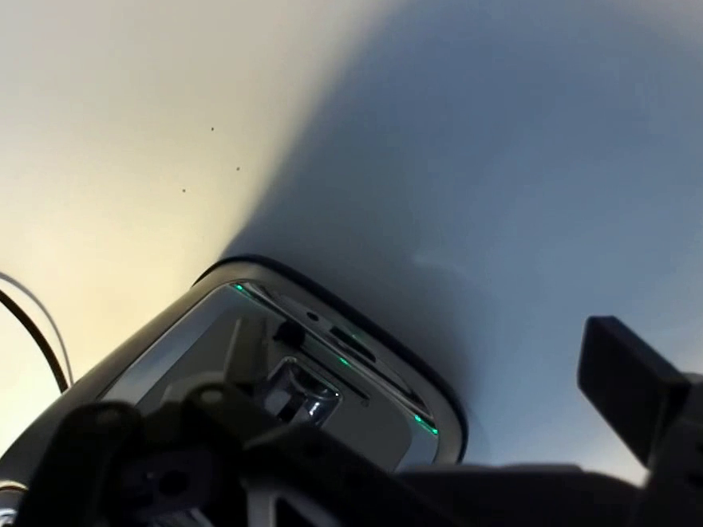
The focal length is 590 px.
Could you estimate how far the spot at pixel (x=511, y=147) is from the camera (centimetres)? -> 27.7
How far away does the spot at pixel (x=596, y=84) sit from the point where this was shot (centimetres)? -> 25.6
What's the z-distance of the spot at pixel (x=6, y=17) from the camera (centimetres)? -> 36.2
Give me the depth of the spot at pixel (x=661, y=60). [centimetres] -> 24.5
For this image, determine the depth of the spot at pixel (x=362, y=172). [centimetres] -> 30.8
